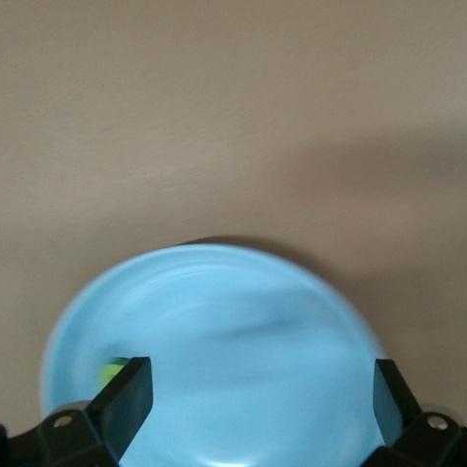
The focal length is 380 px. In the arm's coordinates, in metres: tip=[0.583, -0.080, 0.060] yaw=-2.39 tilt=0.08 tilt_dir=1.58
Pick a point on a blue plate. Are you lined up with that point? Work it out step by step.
Blue plate: pixel (262, 354)
Spot straight below the gripper: (274, 326)
Error right in the image ≈ -0.009 m
Error up in the image ≈ -0.019 m
Image right, in the arm's axes = (cos(yaw), sin(yaw)) = (cos(-2.39), sin(-2.39)) = (-0.731, -0.683)
Image up, in the arm's axes = (-sin(yaw), cos(yaw)) = (0.683, -0.731)
Move = error right · image right + error up · image up = -0.009 · (-0.731, -0.683) + (-0.019) · (0.683, -0.731) = (-0.006, 0.020) m
Goal = tip + move = (0.583, -0.080) + (-0.006, 0.020) = (0.577, -0.060) m
Length of the move = √((-0.006)² + 0.020²) = 0.021 m
Lined up (within 0.02 m)? 0.021 ≥ 0.02, so no
